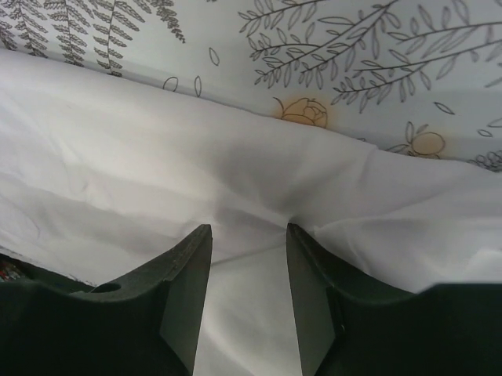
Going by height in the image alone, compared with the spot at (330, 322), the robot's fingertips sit higher.
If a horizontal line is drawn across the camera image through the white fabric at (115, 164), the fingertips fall below it.
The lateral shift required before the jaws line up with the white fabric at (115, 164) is 7.3 centimeters to the left.
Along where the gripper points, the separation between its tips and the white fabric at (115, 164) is 3.7 centimeters.
